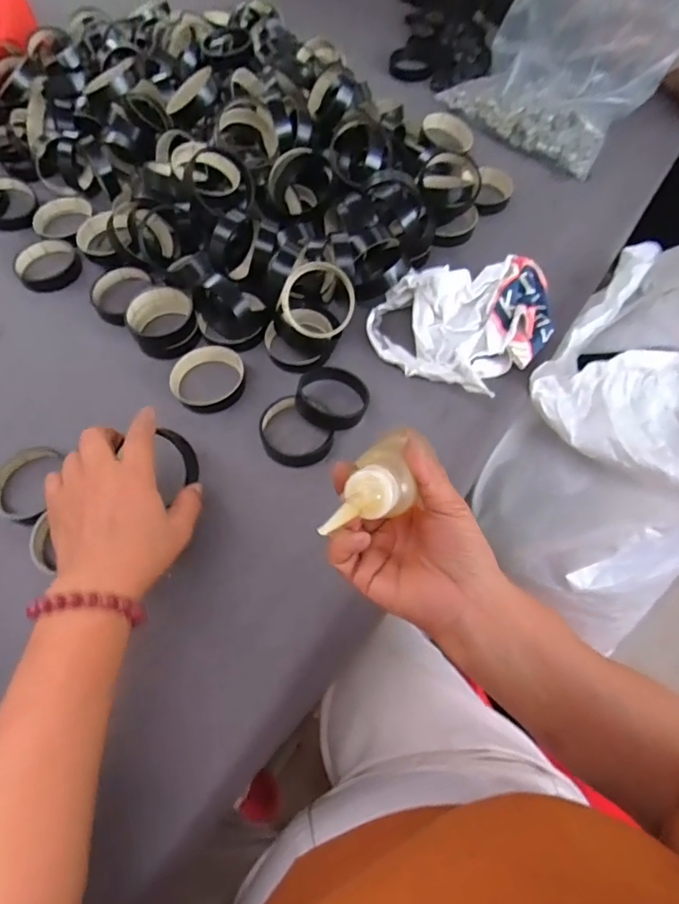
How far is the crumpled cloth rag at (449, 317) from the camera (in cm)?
49.5
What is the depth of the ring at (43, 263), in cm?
57.6
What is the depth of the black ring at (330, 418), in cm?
46.6
